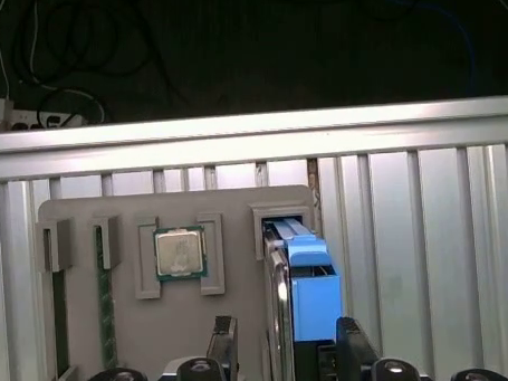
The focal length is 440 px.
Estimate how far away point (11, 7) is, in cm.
117.4
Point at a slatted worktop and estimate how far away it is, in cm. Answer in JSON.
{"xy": [461, 258], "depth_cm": 34.7}
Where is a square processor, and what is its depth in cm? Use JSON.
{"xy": [179, 254], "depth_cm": 32.0}
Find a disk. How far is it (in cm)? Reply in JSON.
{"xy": [305, 286], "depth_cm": 18.3}
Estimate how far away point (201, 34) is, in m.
1.175
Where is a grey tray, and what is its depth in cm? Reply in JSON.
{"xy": [238, 208], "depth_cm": 33.5}
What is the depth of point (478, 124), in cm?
34.9
